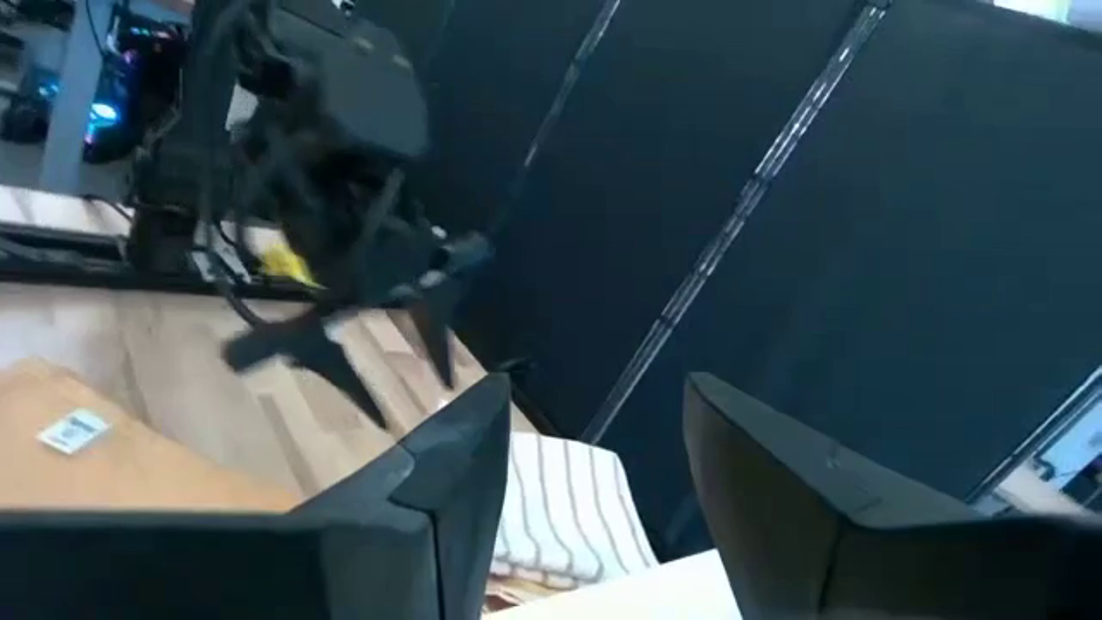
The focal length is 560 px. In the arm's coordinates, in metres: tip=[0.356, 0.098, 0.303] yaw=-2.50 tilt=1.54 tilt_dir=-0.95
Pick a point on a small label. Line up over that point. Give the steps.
Small label: at (71, 433)
Spot straight below the gripper: below the picture
Gap right in the picture ~ -0.232 m
Gap up in the picture ~ 0.222 m
Picture right, in the arm's axes = (cos(yaw), sin(yaw)) = (cos(-2.50), sin(-2.50)) = (-0.801, -0.598)
Picture up, in the arm's axes = (-sin(yaw), cos(yaw)) = (0.598, -0.801)
Move = gap right * picture right + gap up * picture up = -0.232 * (-0.801, -0.598) + 0.222 * (0.598, -0.801) = (0.319, -0.039) m
Target = tip + move = (0.356, 0.098) + (0.319, -0.039) = (0.675, 0.059) m
Length of the move = sqrt(0.319**2 + (-0.039)**2) = 0.321 m
Lined up to begin with (within 0.02 m)? 0.321 >= 0.02, so no
